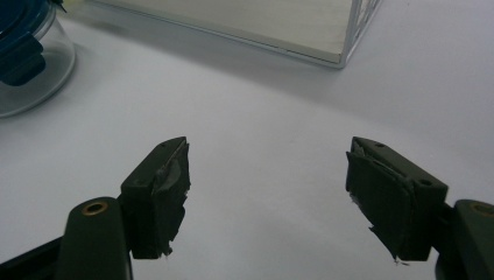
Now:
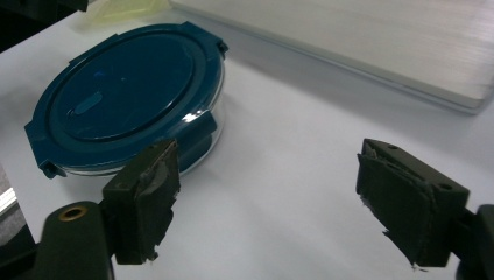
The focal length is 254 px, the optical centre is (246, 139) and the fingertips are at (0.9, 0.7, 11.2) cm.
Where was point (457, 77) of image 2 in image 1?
[324, 38]
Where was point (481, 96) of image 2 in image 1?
[341, 51]
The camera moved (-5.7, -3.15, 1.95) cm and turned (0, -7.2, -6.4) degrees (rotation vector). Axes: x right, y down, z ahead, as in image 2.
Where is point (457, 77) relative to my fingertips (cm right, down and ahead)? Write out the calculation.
Same point in image 1: (324, 38)
Lens distortion: small
With the camera's turn undone = (324, 38) rotated by (0, 7.2, 6.4) degrees = (372, 44)
Parallax in x = 372 - 457 = -85 px
Pixels from centre = 372 - 246 = 126 px
Depth = (focal length * move right - pixels from centre * move ahead) / parallax = (254 * (-5.7) - 126 * 1.95) / (-85) = (-1447.8 - 245.7) / (-85) = -1693.5 / (-85) = 19.9 cm
Right of the camera ~ 16.7 cm
Down from the camera ~ -4.9 cm
From the fingertips = (right, down, depth) - fingertips = (16.7, -4.9, 19.9) - (0.9, 0.7, 11.2) = (15.8, -5.6, 8.7) cm
Would the fingertips close on that exact spot? no
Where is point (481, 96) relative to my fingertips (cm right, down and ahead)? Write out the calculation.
Same point in image 1: (341, 51)
Lens distortion: small
With the camera's turn undone = (341, 51) rotated by (0, 7.2, 6.4) degrees = (389, 59)
Parallax in x = 389 - 481 = -92 px
Pixels from centre = 389 - 246 = 143 px
Depth = (focal length * move right - pixels from centre * move ahead) / parallax = (254 * (-5.7) - 143 * 1.95) / (-92) = (-1447.8 - 278.85) / (-92) = -1726.65 / (-92) = 18.8 cm
Right of the camera ~ 17.6 cm
Down from the camera ~ -3.2 cm
From the fingertips = (right, down, depth) - fingertips = (17.6, -3.2, 18.8) - (0.9, 0.7, 11.2) = (16.7, -3.9, 7.6) cm
Would the fingertips close on that exact spot? no
